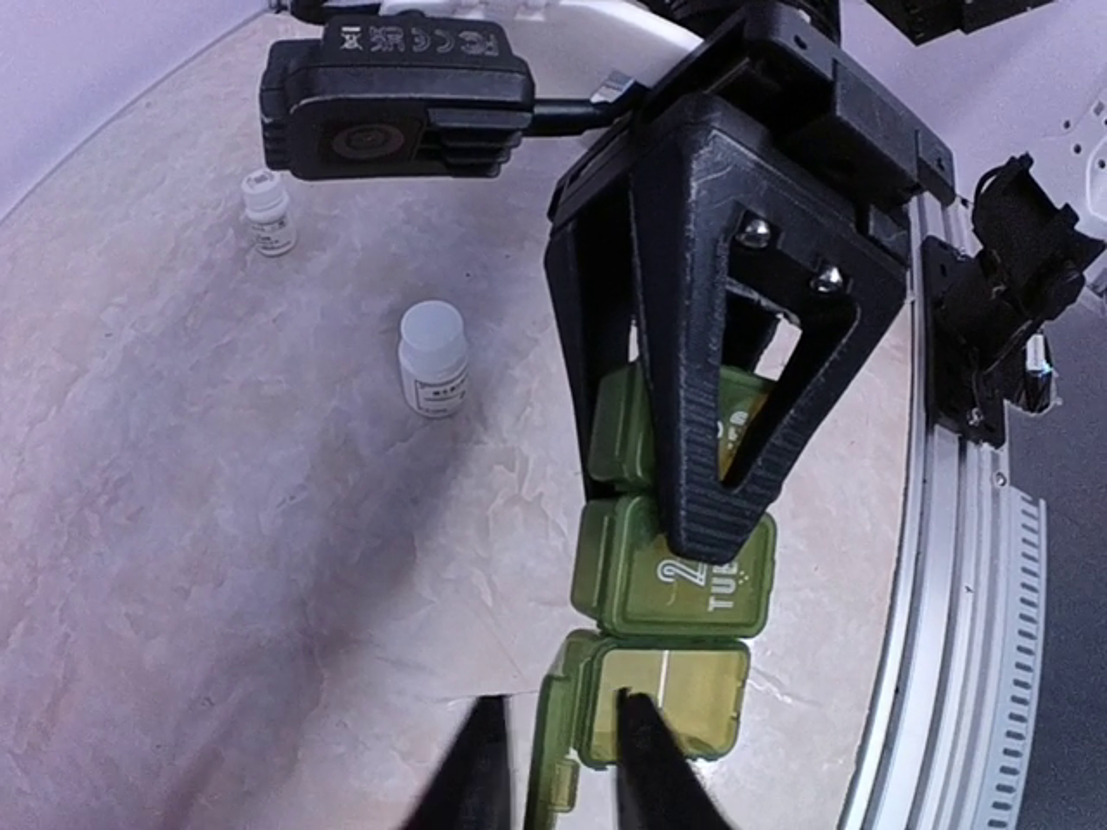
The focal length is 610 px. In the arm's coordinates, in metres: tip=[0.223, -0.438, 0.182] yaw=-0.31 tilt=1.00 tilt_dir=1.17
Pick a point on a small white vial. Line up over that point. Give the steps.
Small white vial: at (433, 329)
Where the gripper would land: (550, 722)
Error right in the image ≈ -0.040 m
Error up in the image ≈ 0.167 m
Image right, in the arm's axes = (cos(yaw), sin(yaw)) = (cos(-0.31), sin(-0.31)) = (0.952, -0.305)
Image up, in the arm's axes = (-sin(yaw), cos(yaw)) = (0.305, 0.952)
Move = error right × image right + error up × image up = -0.040 × (0.952, -0.305) + 0.167 × (0.305, 0.952) = (0.013, 0.171) m
New position = tip + move = (0.223, -0.438) + (0.013, 0.171) = (0.236, -0.267) m
Length of the move = √(0.013² + 0.171²) = 0.171 m
Lined up before the move (within 0.02 m)? 0.171 ≥ 0.02, so no
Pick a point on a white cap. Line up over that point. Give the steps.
White cap: at (263, 189)
Where the gripper would land: (550, 722)
Error right in the image ≈ -0.156 m
Error up in the image ≈ 0.275 m
Image right, in the arm's axes = (cos(yaw), sin(yaw)) = (cos(-0.31), sin(-0.31)) = (0.952, -0.305)
Image up, in the arm's axes = (-sin(yaw), cos(yaw)) = (0.305, 0.952)
Move = error right × image right + error up × image up = -0.156 × (0.952, -0.305) + 0.275 × (0.305, 0.952) = (-0.065, 0.309) m
New position = tip + move = (0.223, -0.438) + (-0.065, 0.309) = (0.158, -0.129) m
Length of the move = √((-0.065)² + 0.309²) = 0.316 m
Lined up before the move (within 0.02 m)? 0.316 ≥ 0.02, so no
